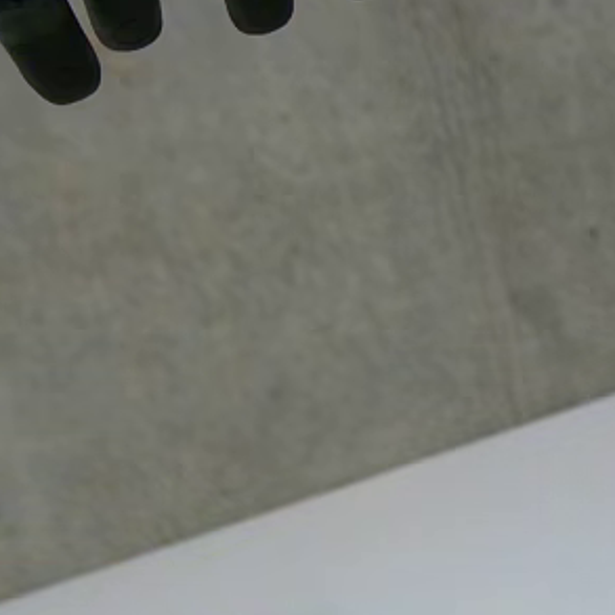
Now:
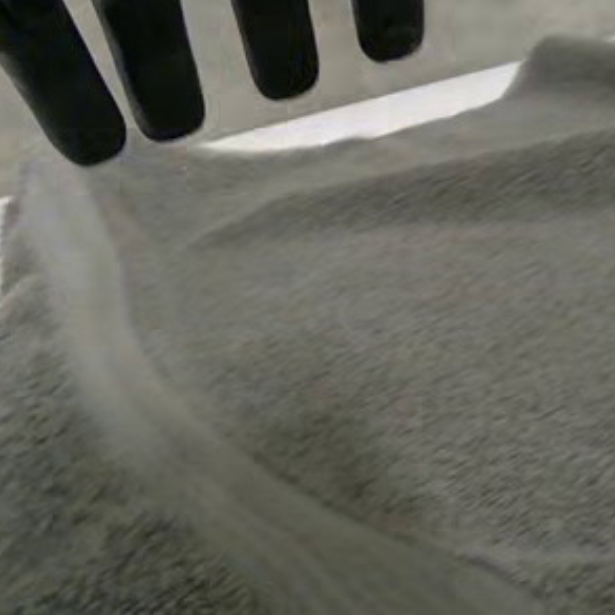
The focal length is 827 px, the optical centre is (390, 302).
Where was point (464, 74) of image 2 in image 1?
out of view
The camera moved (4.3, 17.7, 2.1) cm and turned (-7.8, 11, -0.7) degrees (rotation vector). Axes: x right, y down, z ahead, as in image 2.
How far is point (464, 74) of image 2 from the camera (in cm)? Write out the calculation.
In image 1: out of view, so can't triangulate
Depth ~ 78.6 cm
